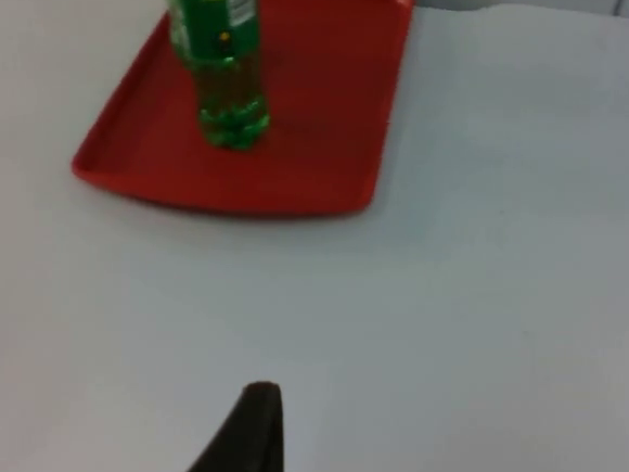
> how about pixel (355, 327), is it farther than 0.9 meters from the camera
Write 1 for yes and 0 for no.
0
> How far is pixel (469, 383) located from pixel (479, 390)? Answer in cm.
~0.8 centimeters
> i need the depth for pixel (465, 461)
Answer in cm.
~39.5 centimeters
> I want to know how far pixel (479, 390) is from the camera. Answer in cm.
~42.5 centimeters
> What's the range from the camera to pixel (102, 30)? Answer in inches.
~28.2 inches
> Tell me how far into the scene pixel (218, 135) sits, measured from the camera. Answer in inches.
~22.5 inches
